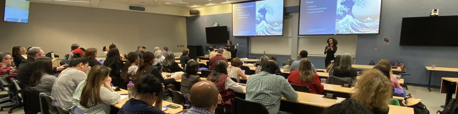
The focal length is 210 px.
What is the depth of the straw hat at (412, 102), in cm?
252.5
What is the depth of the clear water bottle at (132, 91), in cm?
257.0
